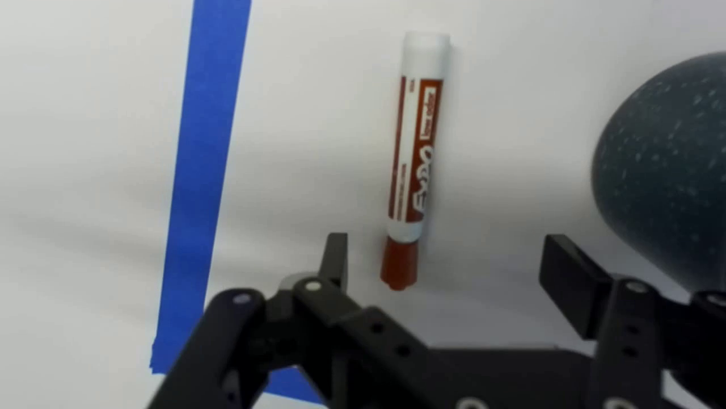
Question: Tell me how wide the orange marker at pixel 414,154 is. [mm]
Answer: About 17mm

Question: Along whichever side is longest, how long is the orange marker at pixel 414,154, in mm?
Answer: About 117mm

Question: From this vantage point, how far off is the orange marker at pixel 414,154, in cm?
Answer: About 17.9cm

